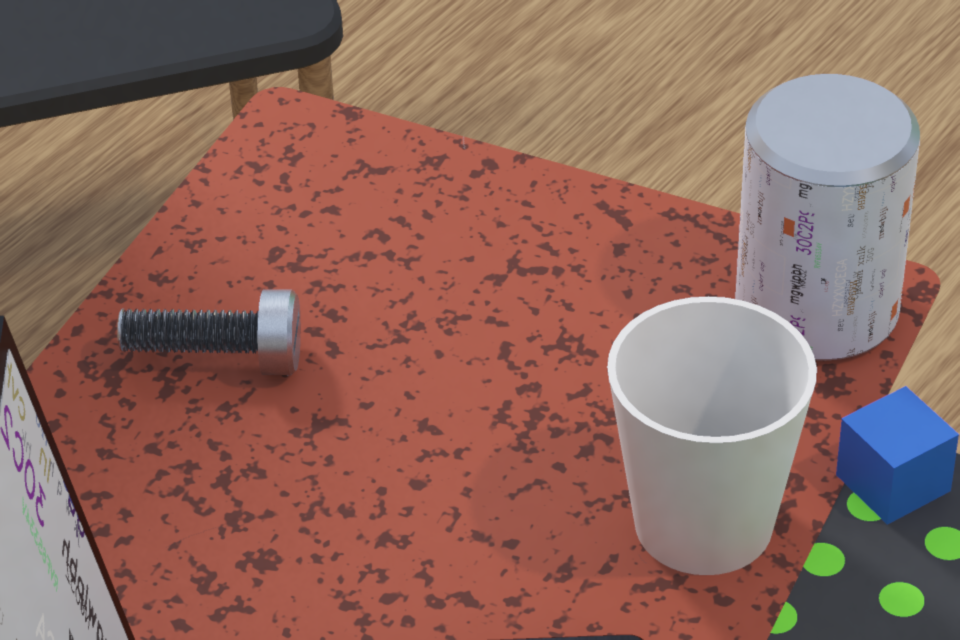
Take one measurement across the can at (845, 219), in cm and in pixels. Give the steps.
True size ≈ 7.3 cm
Opposite edges: (741, 207), (909, 227)
Size in pixels = √((909 - 741)² + (227 - 207)²) = 169 px
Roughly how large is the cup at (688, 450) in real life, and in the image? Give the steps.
True size ≈ 11.2 cm
Opposite edges: (657, 559), (732, 299)
Size in pixels = √((732 - 657)² + (559 - 299)²) = 271 px
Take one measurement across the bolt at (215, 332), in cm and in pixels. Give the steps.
True size ≈ 8.1 cm
Opposite edges: (117, 332), (300, 332)
Size in pixels = 300 - 117 = 183 px
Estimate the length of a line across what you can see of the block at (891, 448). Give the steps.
True size ≈ 5.3 cm
Opposite edges: (853, 412), (940, 496)
Size in pixels = √((940 - 853)² + (496 - 412)²) = 121 px
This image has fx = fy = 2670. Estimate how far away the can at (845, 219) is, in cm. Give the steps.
Distance from the camera = focal length · true size / size in pixels = 2670 · 7.3 / 169 = 115.3 cm
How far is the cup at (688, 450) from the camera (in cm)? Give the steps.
Distance from the camera = focal length · true size / size in pixels = 2670 · 11.2 / 271 = 110.3 cm
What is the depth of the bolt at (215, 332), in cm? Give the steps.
Distance from the camera = focal length · true size / size in pixels = 2670 · 8.1 / 183 = 118.2 cm
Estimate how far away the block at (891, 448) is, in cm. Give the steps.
Distance from the camera = focal length · true size / size in pixels = 2670 · 5.3 / 121 = 117.0 cm
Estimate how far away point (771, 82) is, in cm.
283.1
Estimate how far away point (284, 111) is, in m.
1.324
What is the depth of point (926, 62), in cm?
285.0
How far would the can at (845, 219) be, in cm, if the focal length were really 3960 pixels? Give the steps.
Distance from the camera = focal length · true size / size in pixels = 3960 · 7.3 / 169 = 171.1 cm
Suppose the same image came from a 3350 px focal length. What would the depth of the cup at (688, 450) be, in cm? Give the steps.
Distance from the camera = focal length · true size / size in pixels = 3350 · 11.2 / 271 = 138.5 cm
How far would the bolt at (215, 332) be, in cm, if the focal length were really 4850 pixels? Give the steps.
Distance from the camera = focal length · true size / size in pixels = 4850 · 8.1 / 183 = 214.7 cm
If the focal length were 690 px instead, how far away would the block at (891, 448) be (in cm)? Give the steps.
Distance from the camera = focal length · true size / size in pixels = 690 · 5.3 / 121 = 30.2 cm
